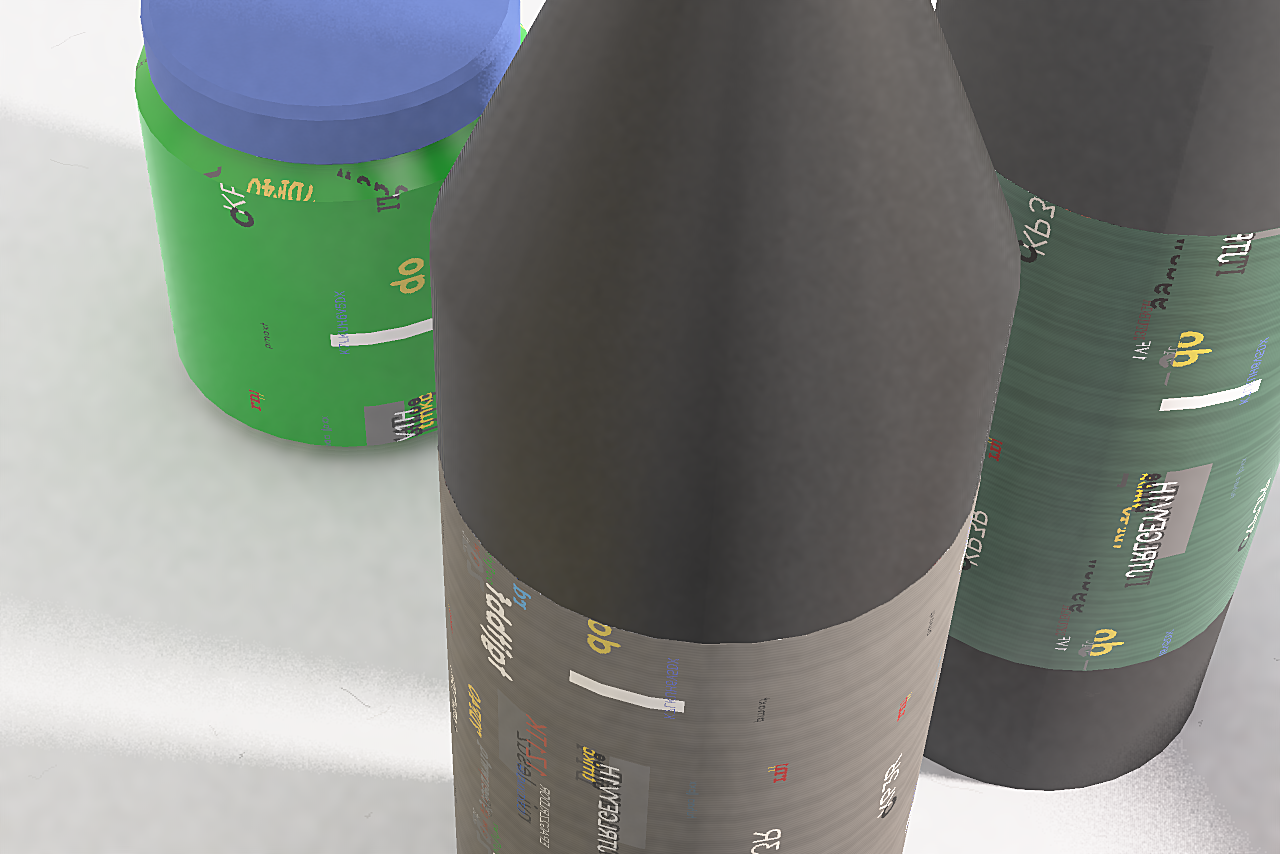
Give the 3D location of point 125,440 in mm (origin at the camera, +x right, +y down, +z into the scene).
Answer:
(-116, 3, 522)

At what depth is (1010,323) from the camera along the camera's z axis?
292 millimetres

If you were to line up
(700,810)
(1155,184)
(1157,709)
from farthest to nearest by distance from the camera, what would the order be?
(1157,709) → (1155,184) → (700,810)

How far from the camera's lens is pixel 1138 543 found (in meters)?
0.409

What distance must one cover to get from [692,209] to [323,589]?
9.91 inches

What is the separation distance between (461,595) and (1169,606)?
159mm

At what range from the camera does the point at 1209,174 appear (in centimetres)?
34.6

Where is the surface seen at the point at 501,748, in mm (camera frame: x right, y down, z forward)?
(-20, 47, 338)

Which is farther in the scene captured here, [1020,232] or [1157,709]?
[1157,709]

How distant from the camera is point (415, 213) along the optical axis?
0.470m

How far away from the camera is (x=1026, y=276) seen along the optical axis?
372 millimetres

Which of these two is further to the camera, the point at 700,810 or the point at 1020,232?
the point at 1020,232

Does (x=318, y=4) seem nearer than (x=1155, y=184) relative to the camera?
No

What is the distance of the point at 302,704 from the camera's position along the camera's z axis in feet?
1.554

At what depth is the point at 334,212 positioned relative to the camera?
0.464 meters

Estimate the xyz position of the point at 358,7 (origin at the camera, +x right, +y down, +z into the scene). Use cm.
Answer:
(-5.7, -8.5, 47.2)

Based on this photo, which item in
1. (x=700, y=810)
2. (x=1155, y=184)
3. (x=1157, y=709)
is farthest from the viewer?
(x=1157, y=709)

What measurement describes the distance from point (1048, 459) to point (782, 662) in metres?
0.109

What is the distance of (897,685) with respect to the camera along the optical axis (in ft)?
1.062

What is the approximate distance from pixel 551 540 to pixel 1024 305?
0.378ft

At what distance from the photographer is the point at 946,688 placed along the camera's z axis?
451 millimetres

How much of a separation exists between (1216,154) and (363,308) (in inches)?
7.92

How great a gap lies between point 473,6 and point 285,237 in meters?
0.061
